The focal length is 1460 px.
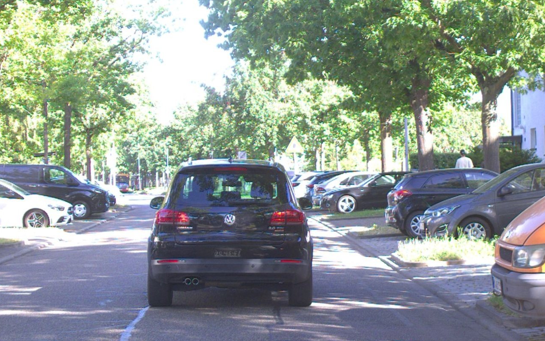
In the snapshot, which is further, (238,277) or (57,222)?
(57,222)

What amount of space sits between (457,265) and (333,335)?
942 cm

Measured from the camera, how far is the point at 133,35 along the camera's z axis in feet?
203

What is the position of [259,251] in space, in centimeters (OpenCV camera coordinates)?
(-13, 83, 1508)

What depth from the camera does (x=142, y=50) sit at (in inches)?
2464

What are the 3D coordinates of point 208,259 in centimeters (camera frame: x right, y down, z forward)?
(-67, 92, 1522)

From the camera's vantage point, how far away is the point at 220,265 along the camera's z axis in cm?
1523

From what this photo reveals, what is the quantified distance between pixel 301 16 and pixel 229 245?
22441 millimetres

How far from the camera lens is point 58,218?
40931mm

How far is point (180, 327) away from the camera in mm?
14262

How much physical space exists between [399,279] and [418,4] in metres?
12.7

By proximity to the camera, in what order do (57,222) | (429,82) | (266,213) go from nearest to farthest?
(266,213) < (57,222) < (429,82)

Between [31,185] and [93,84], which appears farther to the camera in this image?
[93,84]

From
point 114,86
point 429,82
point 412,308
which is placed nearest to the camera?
point 412,308

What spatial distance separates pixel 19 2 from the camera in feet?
107

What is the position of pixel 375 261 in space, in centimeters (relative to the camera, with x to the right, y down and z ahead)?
(182, 159, 2576)

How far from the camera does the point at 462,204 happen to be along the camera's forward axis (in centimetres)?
2636

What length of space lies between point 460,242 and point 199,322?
34.4ft

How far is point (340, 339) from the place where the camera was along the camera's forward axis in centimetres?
1331

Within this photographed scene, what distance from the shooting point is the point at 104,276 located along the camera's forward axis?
21969 mm

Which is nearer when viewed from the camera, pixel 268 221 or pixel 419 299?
pixel 268 221

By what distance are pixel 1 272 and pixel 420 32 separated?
13751 millimetres

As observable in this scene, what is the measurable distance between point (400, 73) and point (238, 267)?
3221 cm
